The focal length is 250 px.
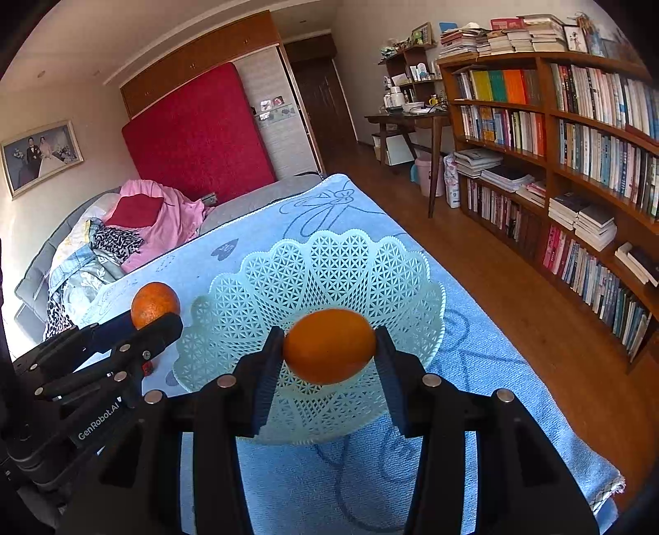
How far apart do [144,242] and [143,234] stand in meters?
0.088

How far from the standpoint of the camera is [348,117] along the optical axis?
484.1 cm

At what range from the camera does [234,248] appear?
453 millimetres

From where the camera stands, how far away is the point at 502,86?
0.825 m

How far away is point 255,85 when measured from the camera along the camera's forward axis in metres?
2.563

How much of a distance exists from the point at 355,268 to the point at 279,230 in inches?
8.66

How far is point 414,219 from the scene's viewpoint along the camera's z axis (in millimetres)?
1790

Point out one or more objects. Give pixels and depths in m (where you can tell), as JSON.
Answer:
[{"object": "tall bookshelf", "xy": [577, 164]}, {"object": "smoother orange", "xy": [329, 350], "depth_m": 0.104}]

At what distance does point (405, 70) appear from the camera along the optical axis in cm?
188.7

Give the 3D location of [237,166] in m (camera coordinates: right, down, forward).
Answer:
(-1.098, -1.284, 2.812)

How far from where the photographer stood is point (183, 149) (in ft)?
8.500

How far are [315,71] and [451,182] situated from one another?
4.535 meters

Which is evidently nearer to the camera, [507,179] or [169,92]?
[507,179]

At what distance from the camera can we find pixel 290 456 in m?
0.145

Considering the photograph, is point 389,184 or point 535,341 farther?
point 389,184

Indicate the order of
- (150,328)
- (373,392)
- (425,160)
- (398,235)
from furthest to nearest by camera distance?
(425,160) > (398,235) > (373,392) > (150,328)

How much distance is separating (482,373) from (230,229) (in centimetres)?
57.0

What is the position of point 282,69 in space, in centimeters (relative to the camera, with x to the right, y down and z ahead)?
(-58.3, -266.2, 254.6)
